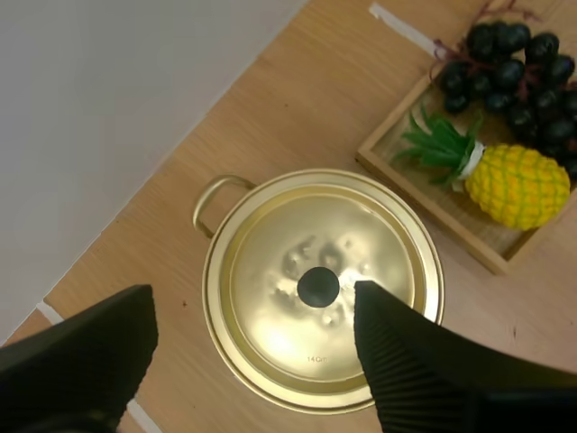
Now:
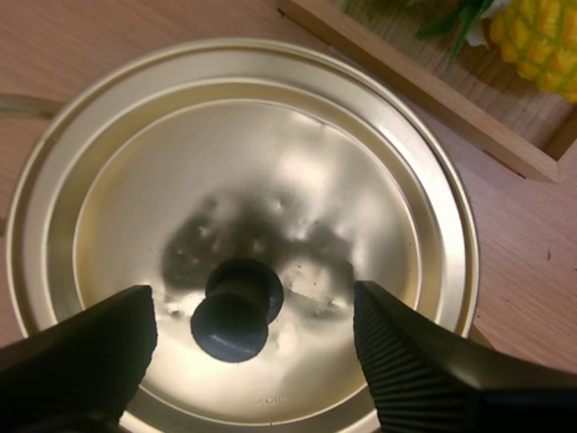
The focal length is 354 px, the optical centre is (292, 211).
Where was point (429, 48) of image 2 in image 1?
[435, 190]
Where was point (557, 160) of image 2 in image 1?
[507, 261]
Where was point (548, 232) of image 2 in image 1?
[512, 314]
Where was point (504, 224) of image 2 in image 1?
[481, 303]
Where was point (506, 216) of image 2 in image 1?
[482, 298]
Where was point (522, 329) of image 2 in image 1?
hidden
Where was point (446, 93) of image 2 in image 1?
[441, 213]
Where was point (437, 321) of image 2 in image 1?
hidden
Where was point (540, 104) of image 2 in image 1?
[500, 230]
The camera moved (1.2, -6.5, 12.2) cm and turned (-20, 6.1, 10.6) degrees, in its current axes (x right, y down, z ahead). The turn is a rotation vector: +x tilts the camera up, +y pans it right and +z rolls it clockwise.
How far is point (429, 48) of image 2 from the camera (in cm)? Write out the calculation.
In image 1: (435, 190)
Lens distortion: small
Without the rotation = (435, 190) rotated by (20, -6.1, -10.6) degrees = (386, 37)
Disparity in x = 386 − 429 = -43 px
Pixels from centre = 386 − 292 = 94 px
Depth = (focal length × move right − pixels from centre × move ahead) ÷ disparity = (354 × 1.2 − 94 × 12.2) ÷ (-43) = (424.8 − 1146.8) ÷ (-43) = -722 ÷ (-43) = 16.8 cm
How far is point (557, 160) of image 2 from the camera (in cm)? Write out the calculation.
In image 1: (507, 261)
Lens distortion: small
Without the rotation = (507, 261) rotated by (20, -6.1, -10.6) degrees = (458, 101)
Disparity in x = 458 − 557 = -99 px
Pixels from centre = 458 − 292 = 166 px
Depth = (focal length × move right − pixels from centre × move ahead) ÷ disparity = (354 × 1.2 − 166 × 12.2) ÷ (-99) = (424.8 − 2025.2) ÷ (-99) = -1600.4 ÷ (-99) = 16.2 cm
